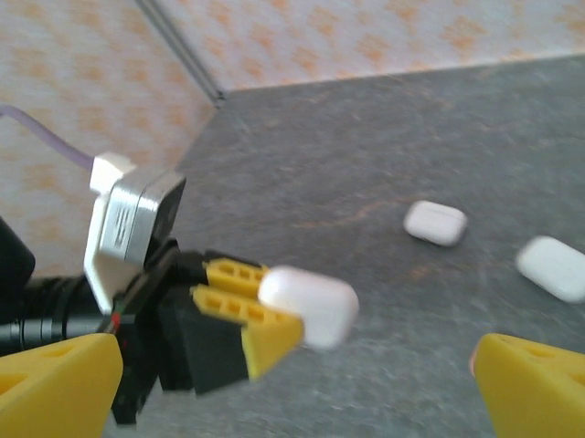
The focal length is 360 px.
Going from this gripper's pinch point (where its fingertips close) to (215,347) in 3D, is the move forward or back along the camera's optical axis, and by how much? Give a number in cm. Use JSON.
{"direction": "forward", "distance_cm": 9.2}

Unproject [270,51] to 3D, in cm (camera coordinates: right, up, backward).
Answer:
(-5.2, 33.1, -71.5)

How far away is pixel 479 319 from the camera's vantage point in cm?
33.2

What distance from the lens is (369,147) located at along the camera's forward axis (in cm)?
52.6

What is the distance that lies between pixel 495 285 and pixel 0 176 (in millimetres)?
737

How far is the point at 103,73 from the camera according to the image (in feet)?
2.27

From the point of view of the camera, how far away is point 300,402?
36.2 centimetres

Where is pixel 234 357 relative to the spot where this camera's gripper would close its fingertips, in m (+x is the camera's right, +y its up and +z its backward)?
(-0.033, -0.039, -0.094)

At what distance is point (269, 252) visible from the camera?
49.6 cm

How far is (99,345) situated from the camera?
8.4cm

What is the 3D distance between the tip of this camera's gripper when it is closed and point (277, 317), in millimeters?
109

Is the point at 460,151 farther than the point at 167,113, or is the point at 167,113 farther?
the point at 167,113

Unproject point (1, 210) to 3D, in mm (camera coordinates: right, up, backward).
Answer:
(-493, 9, -592)

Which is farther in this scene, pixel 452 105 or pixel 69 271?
pixel 69 271

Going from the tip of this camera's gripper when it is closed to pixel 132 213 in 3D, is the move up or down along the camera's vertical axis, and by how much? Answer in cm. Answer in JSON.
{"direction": "up", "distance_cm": 3.6}

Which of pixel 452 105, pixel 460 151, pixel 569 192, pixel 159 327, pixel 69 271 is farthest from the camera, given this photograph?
pixel 69 271

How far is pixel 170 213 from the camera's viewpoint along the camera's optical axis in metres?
0.19

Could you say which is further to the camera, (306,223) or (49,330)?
(306,223)

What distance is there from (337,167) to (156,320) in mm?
390

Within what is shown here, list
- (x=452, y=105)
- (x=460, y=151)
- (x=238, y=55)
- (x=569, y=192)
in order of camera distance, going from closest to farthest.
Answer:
1. (x=569, y=192)
2. (x=460, y=151)
3. (x=452, y=105)
4. (x=238, y=55)

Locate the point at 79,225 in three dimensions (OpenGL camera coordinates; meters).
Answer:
(-0.424, -0.019, -0.692)

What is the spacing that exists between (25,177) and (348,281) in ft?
1.92

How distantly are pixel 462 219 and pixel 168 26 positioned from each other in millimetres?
721

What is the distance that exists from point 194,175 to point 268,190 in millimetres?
201

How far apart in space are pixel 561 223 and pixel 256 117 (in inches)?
21.41

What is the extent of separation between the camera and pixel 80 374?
7.8 centimetres

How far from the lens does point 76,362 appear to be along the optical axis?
0.08 meters
